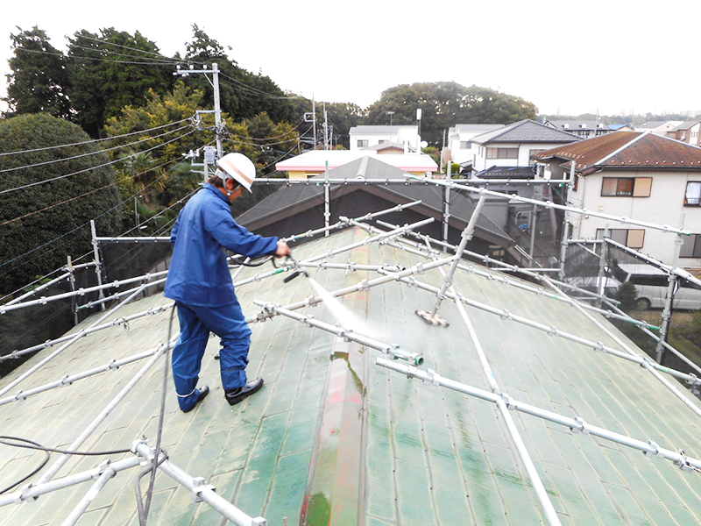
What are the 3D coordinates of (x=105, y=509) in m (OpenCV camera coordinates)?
(-1.34, 1.35, 2.57)

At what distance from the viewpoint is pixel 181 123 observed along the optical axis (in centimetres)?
2847

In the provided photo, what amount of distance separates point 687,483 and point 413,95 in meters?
78.7

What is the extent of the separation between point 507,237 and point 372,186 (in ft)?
9.75

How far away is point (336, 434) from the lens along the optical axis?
8.48 feet

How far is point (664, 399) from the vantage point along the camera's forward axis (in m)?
4.89

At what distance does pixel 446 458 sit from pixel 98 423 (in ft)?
6.67

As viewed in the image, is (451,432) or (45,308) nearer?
(451,432)

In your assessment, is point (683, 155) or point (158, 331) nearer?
point (158, 331)

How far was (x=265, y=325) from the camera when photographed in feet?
15.3

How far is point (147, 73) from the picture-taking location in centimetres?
3738

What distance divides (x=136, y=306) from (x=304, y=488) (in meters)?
6.76

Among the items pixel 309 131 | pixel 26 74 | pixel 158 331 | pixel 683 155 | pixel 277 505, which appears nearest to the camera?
pixel 277 505

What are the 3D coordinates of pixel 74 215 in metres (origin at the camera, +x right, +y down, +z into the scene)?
(-9.61, -1.66, 16.31)

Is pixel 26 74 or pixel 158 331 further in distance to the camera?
pixel 26 74

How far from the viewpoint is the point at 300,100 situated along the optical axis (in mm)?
68500

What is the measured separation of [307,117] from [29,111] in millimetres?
30738

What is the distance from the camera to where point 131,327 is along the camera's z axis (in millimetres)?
6461

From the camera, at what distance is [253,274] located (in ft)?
24.2

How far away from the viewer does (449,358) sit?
4152mm

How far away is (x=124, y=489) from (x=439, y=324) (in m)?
3.12

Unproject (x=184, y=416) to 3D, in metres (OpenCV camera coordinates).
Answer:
(-1.18, 1.09, 3.33)

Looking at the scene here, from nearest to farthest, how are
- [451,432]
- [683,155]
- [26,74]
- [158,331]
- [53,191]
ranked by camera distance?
[451,432], [158,331], [53,191], [683,155], [26,74]
